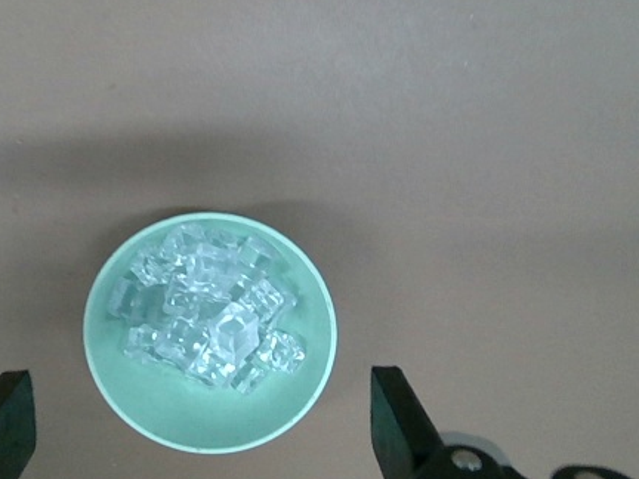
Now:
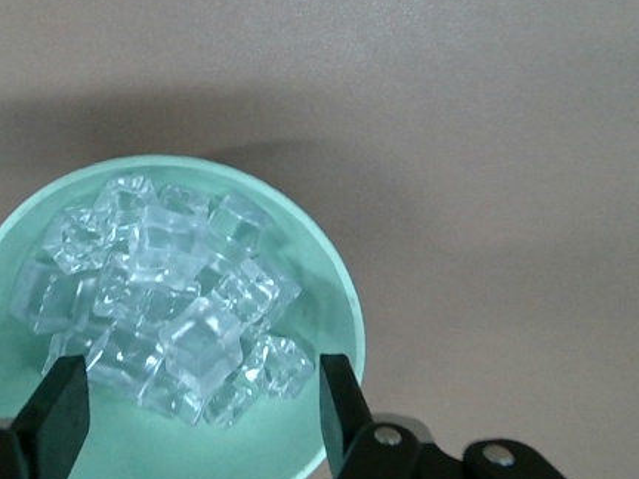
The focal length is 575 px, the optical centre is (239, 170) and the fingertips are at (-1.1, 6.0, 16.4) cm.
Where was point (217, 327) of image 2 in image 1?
[243, 322]
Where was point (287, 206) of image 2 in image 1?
[289, 245]
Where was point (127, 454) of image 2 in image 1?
[179, 408]
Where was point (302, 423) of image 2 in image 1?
[297, 389]
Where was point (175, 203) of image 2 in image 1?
[216, 241]
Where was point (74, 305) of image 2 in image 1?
[150, 307]
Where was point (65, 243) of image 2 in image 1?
[145, 266]
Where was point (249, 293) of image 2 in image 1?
[264, 300]
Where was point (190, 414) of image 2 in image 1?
[222, 382]
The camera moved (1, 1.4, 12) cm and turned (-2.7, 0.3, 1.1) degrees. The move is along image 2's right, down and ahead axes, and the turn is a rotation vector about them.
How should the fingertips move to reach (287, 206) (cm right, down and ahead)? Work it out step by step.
In image 1: (289, 245)
Lens distortion: small, but the point shifts too little to triangulate reliably
Estimated depth ~ 18.5 cm
Right of the camera = (x - centre x) * depth / focal length = (287 - 239) * 18.5 / 575 = 1.5 cm
Down from the camera = (y - centre y) * depth / focal length = (206 - 170) * 18.5 / 575 = 1.2 cm
From the fingertips = (right, down, depth) - fingertips = (1.5, 1.2, 18.5) - (-1.1, 6.0, 16.4) = (2.6, -4.8, 2.1) cm
If I closed now, would that point be between the fingertips? no
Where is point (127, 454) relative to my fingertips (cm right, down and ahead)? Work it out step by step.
In image 1: (179, 408)
Lens distortion: small
Without the rotation = (179, 408) rotated by (2.7, -0.3, -1.1) degrees = (181, 378)
Shift in y = 378 - 454 = -76 px
Pixels from centre = 378 - 170 = 208 px
Depth = (focal length * move down - pixels from centre * move ahead) / shift = (575 * 1.4 - 208 * 12) / (-76) = (805 - 2496) / (-76) = -1691 / (-76) = 22.2 cm
Right of the camera = (x - centre x) * depth / focal length = (127 - 239) * 22.2 / 575 = -4.3 cm
Down from the camera = (y - centre y) * depth / focal length = (454 - 170) * 22.2 / 575 = 11.0 cm
From the fingertips = (right, down, depth) - fingertips = (-4.3, 11.0, 22.2) - (-1.1, 6.0, 16.4) = (-3.2, 5.0, 5.8) cm
If I closed now, would that point be between the fingertips? no
